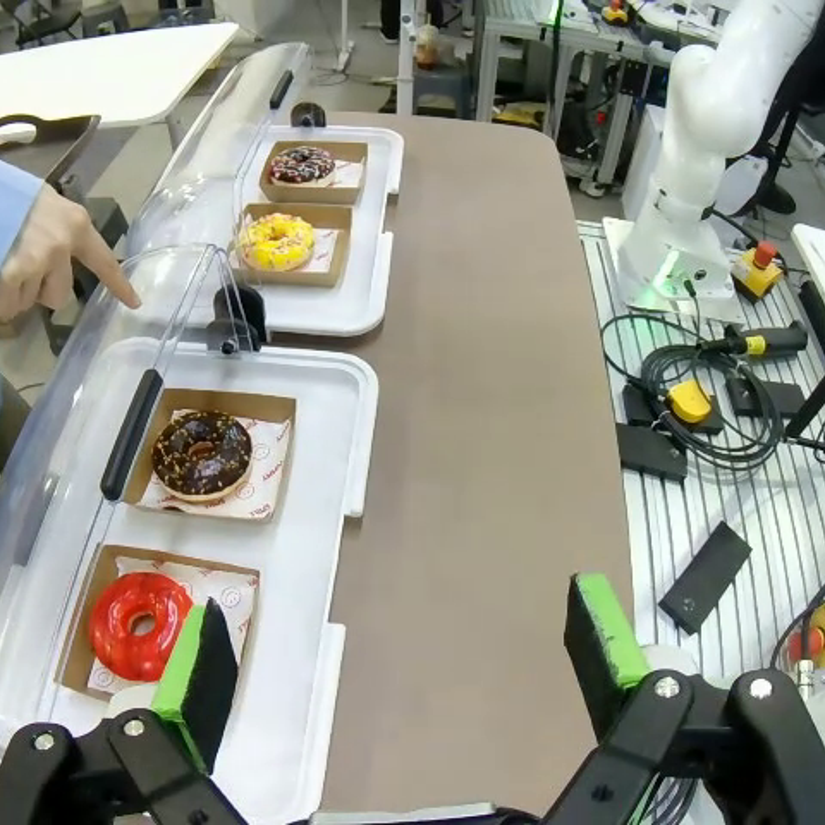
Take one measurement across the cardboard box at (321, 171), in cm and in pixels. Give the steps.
Real span ≈ 14.7 cm
Edge pixels: (262, 169), (365, 174)
Apparent span = sqrt((365 - 262)^2 + (174 - 169)^2) = 103 px
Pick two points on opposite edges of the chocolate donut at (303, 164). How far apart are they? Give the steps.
Real span ≈ 9.0 cm
Edge pixels: (270, 165), (334, 165)
Apparent span = 334 - 270 = 64 px
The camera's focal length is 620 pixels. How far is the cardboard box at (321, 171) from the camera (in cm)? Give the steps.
Distance = focal length * real span / apparent span = 620 * 14.7 / 103 = 88.5 cm
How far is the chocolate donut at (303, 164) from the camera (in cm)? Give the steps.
Distance = focal length * real span / apparent span = 620 * 9.0 / 64 = 87.2 cm
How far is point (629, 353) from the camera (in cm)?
86.2
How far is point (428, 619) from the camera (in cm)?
49.8
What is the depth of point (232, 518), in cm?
53.9
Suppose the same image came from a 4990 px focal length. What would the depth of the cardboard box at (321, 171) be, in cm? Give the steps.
Distance = focal length * real span / apparent span = 4990 * 14.7 / 103 = 712.2 cm
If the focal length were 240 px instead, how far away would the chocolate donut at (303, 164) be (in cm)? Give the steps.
Distance = focal length * real span / apparent span = 240 * 9.0 / 64 = 33.8 cm
